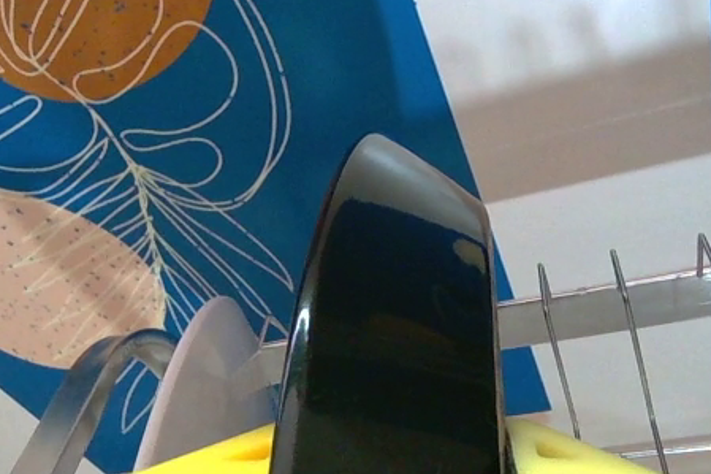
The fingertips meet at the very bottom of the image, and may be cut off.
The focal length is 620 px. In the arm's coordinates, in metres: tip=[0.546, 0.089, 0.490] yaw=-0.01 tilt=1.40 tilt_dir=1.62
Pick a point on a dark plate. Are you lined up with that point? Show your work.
Dark plate: at (396, 325)
Spot straight below the gripper: (398, 452)
Offset right in the picture ≈ 0.008 m
Offset up in the picture ≈ 0.001 m
Picture right, in the arm's axes = (cos(yaw), sin(yaw)) = (cos(-0.01), sin(-0.01)) = (1.000, -0.010)
Picture up, in the arm's axes = (-sin(yaw), cos(yaw)) = (0.010, 1.000)
Move = offset right · picture right + offset up · picture up = 0.008 · (1.000, -0.010) + 0.001 · (0.010, 1.000) = (0.008, 0.001) m
New position = tip + move = (0.546, 0.089) + (0.008, 0.001) = (0.554, 0.090) m
Distance to move = √(0.008² + 0.001²) = 0.008 m
Lined up (within 0.02 m)? 0.008 < 0.02, so yes
